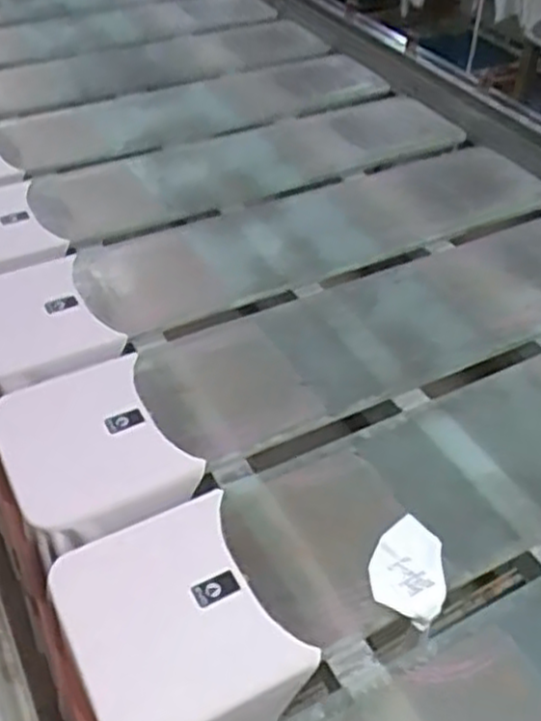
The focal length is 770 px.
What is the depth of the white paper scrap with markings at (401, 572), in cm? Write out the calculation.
Endpoints: (412, 514), (412, 624)
True size ≈ 10.1 cm
Apparent size = 624 - 514 = 110 px
Distance from the camera = focal length × true size / apparent size = 770 × 10.1 / 110 = 70.7 cm
